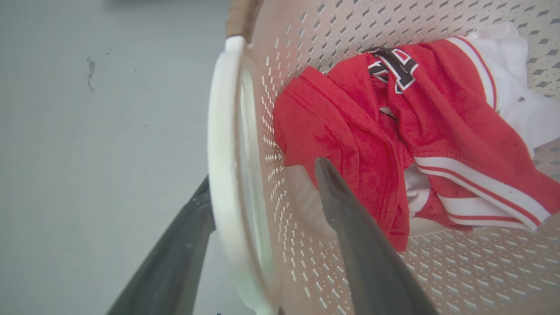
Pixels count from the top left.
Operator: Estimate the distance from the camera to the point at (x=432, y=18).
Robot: about 17.8cm
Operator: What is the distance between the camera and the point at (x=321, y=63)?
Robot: about 20.4cm
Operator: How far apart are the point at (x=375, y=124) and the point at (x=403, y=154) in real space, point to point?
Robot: about 3.8cm
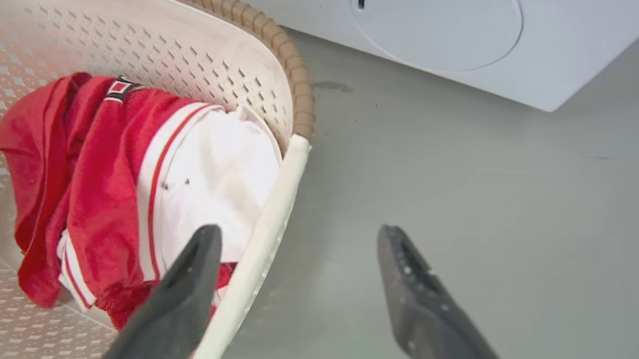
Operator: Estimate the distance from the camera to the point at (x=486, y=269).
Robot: about 34.4cm
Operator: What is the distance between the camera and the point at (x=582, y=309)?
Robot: about 33.3cm
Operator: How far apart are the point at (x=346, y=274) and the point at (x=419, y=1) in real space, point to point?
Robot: about 22.0cm
